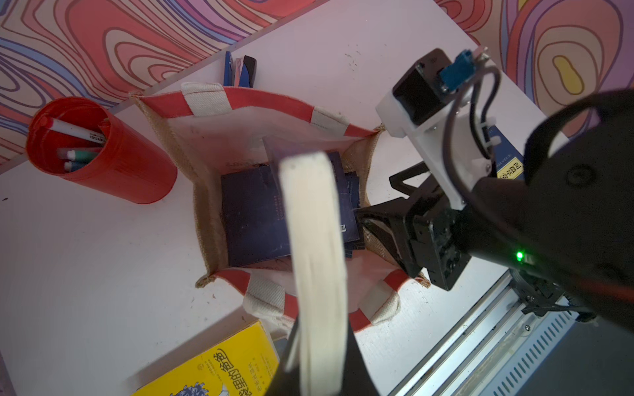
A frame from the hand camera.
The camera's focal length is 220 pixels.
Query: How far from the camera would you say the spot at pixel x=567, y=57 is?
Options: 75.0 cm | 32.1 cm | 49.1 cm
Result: 49.1 cm
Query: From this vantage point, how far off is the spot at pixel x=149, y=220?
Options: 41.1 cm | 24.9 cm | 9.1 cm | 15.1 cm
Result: 41.1 cm
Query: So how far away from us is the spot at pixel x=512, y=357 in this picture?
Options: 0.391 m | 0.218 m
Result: 0.391 m
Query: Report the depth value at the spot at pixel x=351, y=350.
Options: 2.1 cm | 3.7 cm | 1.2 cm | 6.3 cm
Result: 6.3 cm
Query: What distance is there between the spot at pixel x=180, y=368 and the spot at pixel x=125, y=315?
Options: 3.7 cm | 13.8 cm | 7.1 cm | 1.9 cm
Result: 13.8 cm
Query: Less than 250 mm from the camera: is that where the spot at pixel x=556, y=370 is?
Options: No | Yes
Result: No
